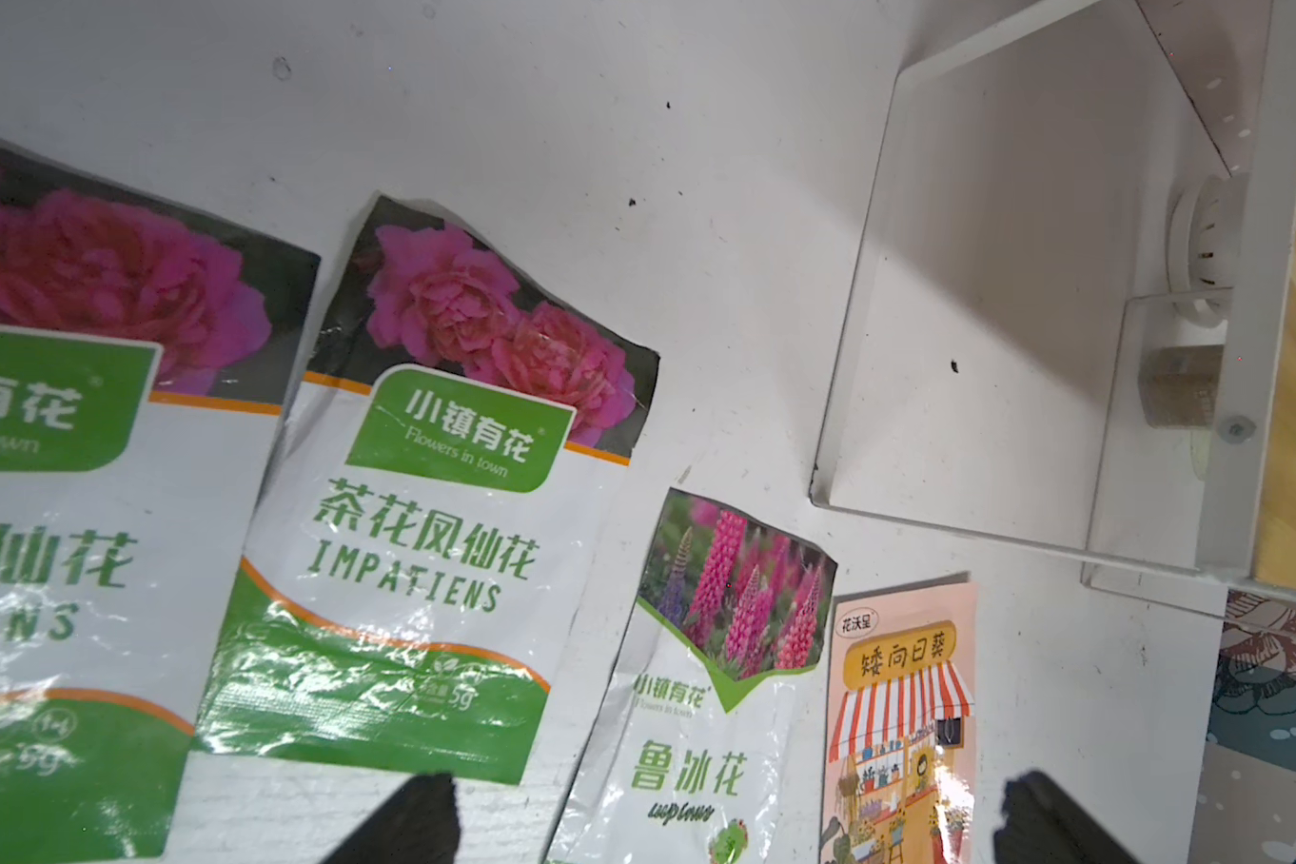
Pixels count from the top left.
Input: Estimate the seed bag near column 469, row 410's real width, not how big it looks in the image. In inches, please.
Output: The estimated width of the seed bag near column 469, row 410 is 3.8 in.
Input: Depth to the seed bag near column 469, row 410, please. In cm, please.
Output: The depth of the seed bag near column 469, row 410 is 19.6 cm.
